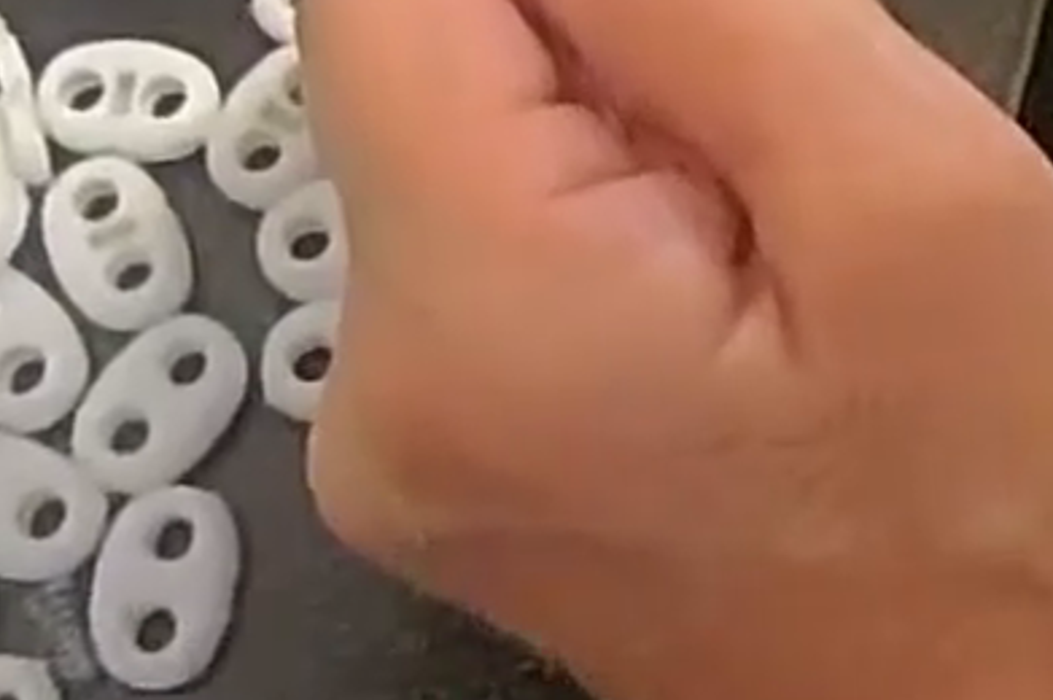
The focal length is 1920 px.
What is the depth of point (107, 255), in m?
0.23
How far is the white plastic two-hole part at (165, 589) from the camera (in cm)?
21.9
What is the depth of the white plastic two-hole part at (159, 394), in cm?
22.5
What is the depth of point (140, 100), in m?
0.24
